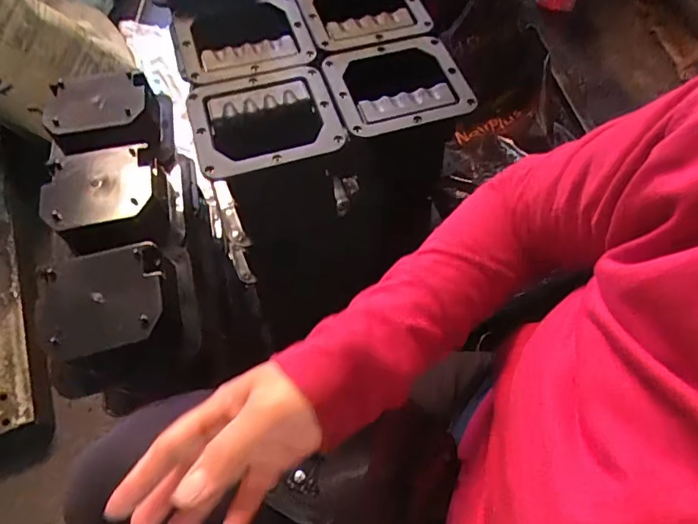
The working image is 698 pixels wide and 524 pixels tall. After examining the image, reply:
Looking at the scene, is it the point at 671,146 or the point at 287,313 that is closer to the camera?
the point at 671,146

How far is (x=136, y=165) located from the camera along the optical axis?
57.0cm

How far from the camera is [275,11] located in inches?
24.87

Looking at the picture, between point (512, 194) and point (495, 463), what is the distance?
0.202m

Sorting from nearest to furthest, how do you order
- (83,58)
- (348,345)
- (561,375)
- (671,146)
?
(671,146), (561,375), (348,345), (83,58)

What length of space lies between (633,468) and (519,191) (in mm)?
216

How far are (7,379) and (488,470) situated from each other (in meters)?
0.889

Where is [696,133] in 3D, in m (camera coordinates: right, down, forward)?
(0.157, -0.058, 0.207)

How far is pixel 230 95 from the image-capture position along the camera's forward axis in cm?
53.5

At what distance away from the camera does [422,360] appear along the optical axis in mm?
321

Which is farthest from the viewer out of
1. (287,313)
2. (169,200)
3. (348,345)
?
(287,313)

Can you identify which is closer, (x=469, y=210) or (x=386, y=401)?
(x=386, y=401)

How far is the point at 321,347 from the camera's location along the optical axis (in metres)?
0.295

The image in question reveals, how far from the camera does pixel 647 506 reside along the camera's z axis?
0.195m

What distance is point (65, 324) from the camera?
48.0cm

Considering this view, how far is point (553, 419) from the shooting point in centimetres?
25.7

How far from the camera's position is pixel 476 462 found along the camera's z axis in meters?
0.374

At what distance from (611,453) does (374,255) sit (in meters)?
0.595

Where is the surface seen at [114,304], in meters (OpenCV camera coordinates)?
(-0.224, 0.041, 0.490)

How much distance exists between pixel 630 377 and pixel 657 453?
0.032 m

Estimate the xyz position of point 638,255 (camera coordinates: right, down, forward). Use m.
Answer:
(0.141, -0.003, 0.226)

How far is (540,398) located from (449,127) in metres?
0.344

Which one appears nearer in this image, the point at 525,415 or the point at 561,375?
the point at 561,375
